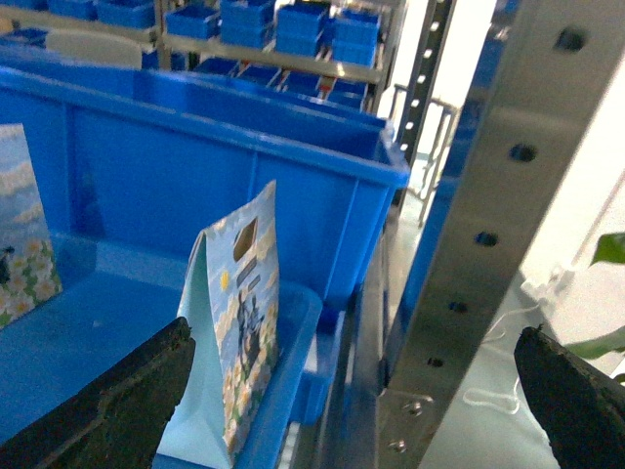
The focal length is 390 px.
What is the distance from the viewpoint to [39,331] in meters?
0.323

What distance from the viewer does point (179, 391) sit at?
0.091 m

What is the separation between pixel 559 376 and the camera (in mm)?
83

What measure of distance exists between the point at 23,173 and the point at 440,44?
0.744m

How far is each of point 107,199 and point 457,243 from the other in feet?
1.172

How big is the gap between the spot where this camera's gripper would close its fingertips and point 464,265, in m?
0.143

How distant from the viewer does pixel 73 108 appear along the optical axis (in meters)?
0.372

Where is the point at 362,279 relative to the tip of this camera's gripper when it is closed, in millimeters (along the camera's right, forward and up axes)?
(39, 342, -21)

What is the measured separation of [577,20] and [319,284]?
1.006ft

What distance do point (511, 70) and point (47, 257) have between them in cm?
39.2

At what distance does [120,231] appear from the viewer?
42.0 cm

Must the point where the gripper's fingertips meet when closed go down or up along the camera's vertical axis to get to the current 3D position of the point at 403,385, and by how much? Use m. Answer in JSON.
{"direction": "down", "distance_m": 0.080}

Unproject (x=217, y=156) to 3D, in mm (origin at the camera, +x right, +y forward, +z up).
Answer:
(-97, 368, 80)

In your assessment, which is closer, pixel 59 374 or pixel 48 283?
pixel 59 374

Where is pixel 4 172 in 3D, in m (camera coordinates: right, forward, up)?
(-0.250, 0.307, 0.055)

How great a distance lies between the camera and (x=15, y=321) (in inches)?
12.86

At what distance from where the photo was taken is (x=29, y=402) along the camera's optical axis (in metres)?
0.268

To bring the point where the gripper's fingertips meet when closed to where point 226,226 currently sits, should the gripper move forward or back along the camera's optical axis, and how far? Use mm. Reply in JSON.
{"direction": "forward", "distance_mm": 109}

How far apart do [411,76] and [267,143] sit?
0.565 meters

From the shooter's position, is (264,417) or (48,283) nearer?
(264,417)

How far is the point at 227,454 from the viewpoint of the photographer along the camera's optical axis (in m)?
0.231

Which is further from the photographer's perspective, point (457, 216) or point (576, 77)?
point (457, 216)

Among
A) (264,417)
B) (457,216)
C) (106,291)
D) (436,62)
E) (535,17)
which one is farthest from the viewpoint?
(436,62)

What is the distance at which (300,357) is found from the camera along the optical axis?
1.031ft

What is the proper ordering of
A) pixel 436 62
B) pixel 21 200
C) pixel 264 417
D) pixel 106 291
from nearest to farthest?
pixel 264 417, pixel 21 200, pixel 106 291, pixel 436 62

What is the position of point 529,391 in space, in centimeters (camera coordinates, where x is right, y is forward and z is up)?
(5.1, 9.3, -3.6)

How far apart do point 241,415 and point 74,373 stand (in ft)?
0.465
